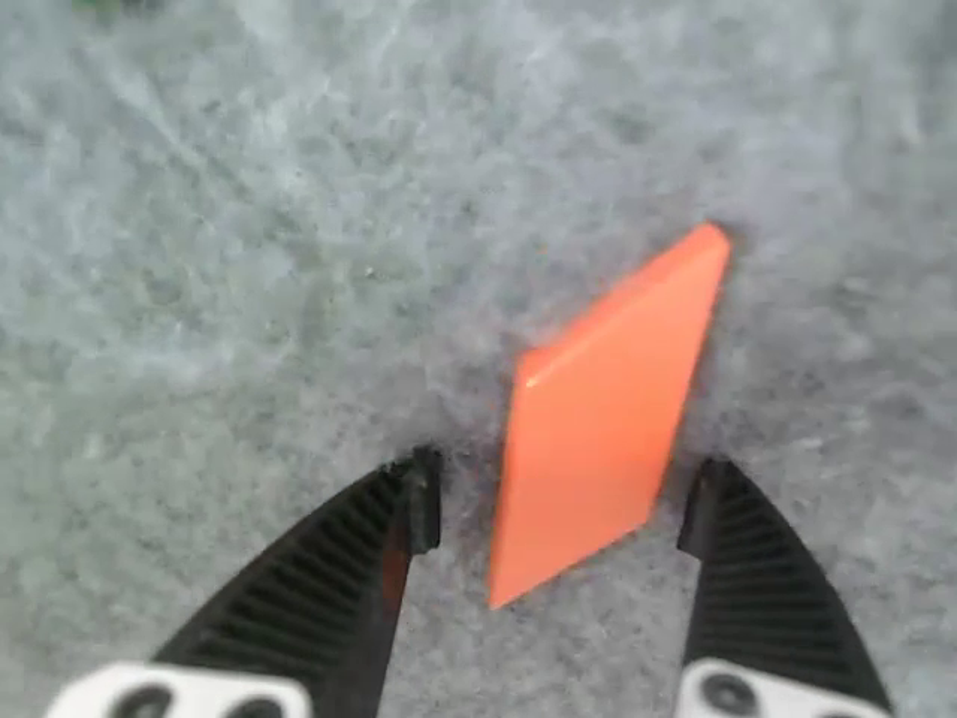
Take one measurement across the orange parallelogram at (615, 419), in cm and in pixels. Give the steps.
Real size ≈ 2.8 cm
Opposite edges: (513, 388), (675, 437)
Apparent size = √((675 - 513)² + (437 - 388)²) = 169 px
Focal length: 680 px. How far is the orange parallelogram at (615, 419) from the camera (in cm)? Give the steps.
Depth = focal length · real size / apparent size = 680 · 2.8 / 169 = 11.3 cm
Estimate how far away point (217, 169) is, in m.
0.099
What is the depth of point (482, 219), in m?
0.102
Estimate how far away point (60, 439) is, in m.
0.120
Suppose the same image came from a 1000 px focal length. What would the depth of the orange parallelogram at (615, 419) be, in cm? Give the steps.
Depth = focal length · real size / apparent size = 1000 · 2.8 / 169 = 16.6 cm
